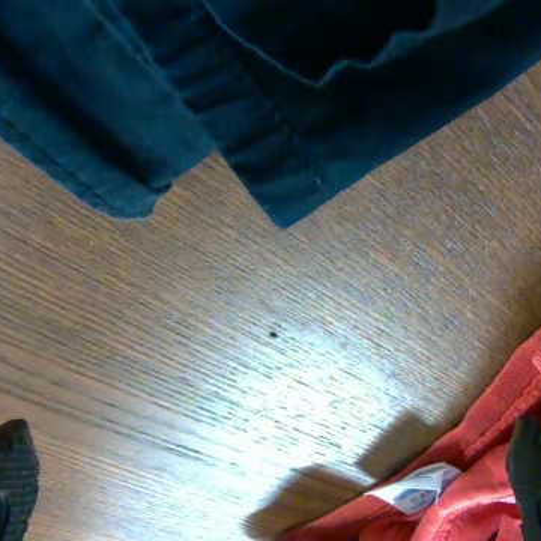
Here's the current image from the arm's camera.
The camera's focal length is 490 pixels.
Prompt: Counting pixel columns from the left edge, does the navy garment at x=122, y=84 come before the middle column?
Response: Yes.

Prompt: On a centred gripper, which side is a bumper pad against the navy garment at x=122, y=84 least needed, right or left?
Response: Right.

